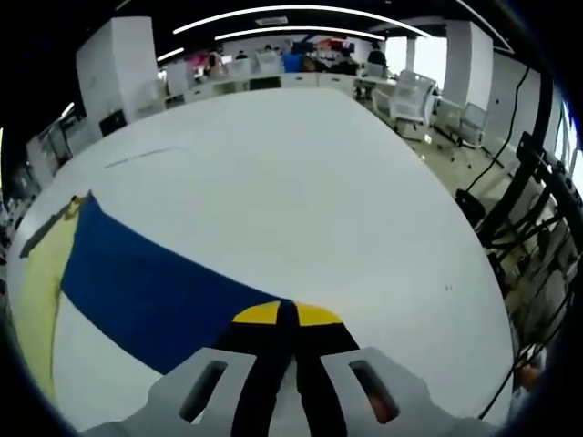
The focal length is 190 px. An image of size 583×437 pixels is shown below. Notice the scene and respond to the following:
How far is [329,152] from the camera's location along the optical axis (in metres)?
0.271

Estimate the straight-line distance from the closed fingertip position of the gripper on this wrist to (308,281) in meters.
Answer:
0.014

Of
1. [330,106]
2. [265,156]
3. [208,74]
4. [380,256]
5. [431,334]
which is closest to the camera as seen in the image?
[431,334]

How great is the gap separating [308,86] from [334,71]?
41.7cm

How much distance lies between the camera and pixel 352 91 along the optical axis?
1.742 meters

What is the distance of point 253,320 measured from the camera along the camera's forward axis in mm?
81

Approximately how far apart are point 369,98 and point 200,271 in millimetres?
4185

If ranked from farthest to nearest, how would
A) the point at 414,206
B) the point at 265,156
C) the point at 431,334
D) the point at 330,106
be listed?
1. the point at 330,106
2. the point at 265,156
3. the point at 414,206
4. the point at 431,334

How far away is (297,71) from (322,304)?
2338 mm

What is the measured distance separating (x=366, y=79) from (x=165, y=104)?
308.5 centimetres

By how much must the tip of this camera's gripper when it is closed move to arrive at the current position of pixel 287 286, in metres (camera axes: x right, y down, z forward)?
(-0.012, -0.006, 0.007)

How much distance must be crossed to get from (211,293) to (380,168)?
0.814ft

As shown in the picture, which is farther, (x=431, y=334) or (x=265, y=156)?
(x=265, y=156)

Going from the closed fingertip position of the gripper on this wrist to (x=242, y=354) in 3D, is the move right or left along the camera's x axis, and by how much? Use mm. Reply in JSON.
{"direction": "left", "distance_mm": 28}

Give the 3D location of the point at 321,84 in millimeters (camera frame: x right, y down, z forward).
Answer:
(358, -1464, 1707)

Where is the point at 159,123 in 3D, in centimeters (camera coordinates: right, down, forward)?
(-50.4, -37.7, 57.0)

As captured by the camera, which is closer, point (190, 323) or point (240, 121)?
point (190, 323)

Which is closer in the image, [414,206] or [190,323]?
[190,323]

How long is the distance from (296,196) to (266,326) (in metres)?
0.148

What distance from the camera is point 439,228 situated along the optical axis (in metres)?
0.161

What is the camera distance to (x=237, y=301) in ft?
0.409

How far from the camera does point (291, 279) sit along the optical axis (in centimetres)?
13.9

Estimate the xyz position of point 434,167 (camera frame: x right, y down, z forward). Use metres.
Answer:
(1.675, -0.584, 1.683)

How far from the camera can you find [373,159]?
0.841 ft

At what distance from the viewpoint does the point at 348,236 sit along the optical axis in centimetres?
16.4

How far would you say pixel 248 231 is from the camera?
173mm

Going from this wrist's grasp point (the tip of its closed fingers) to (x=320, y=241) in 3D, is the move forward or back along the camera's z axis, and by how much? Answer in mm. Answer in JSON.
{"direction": "forward", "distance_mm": 34}
